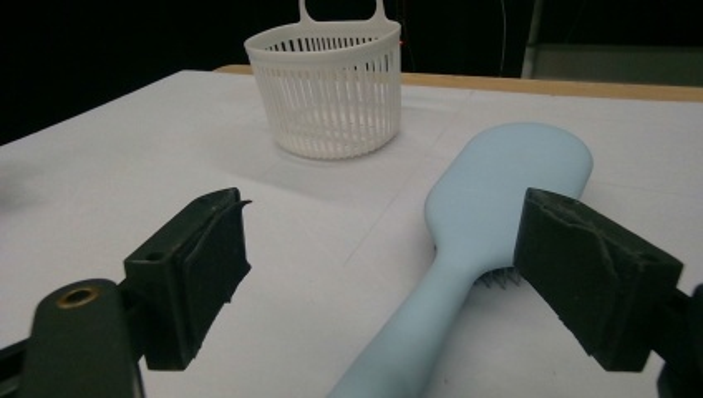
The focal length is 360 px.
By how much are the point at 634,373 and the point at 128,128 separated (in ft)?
1.686

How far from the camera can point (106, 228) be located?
276mm

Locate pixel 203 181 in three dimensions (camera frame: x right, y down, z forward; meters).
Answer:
(-0.129, -0.015, 0.314)

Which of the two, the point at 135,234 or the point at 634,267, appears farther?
the point at 135,234

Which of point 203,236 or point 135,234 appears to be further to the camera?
point 135,234

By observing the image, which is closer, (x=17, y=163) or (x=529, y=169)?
(x=529, y=169)

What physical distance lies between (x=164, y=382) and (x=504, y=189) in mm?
193

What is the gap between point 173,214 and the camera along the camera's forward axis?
0.918 ft

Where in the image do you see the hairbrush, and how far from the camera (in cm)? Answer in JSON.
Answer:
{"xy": [489, 224], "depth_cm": 17.7}

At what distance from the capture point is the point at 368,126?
301 mm

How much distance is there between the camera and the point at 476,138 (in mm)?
229

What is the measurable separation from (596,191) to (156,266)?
0.864ft

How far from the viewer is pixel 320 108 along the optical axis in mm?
278

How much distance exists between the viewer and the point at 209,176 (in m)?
0.320

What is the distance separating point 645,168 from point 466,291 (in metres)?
0.189

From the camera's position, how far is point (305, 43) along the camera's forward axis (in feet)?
1.167

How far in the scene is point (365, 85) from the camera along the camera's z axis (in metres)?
0.277

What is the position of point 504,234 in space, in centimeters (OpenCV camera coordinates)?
(7.3, 1.7, 17.1)
